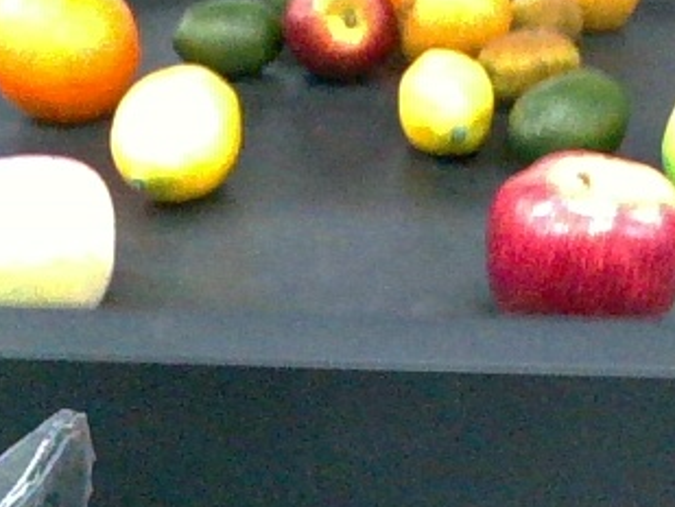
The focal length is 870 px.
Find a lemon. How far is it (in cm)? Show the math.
Location: (448, 103)
Opposite edges: (398, 102), (494, 102)
Size in pixels = 494 - 398 = 96 px
Real size: about 5.8 cm
Depth = focal length * real size / size in pixels = 870 * 5.8 / 96 = 52.6 cm
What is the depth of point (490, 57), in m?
0.573
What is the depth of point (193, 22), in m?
0.623
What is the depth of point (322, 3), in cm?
61.7
